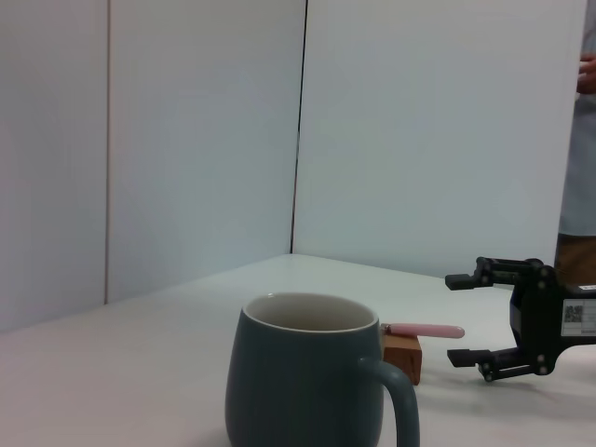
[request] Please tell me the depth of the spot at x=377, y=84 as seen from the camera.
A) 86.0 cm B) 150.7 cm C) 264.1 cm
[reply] A) 86.0 cm
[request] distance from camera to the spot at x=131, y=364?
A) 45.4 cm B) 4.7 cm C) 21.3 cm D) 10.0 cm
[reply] A) 45.4 cm
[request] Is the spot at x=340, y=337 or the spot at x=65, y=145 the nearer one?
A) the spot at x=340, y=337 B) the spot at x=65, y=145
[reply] A) the spot at x=340, y=337
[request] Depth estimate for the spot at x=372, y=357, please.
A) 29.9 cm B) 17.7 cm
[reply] A) 29.9 cm
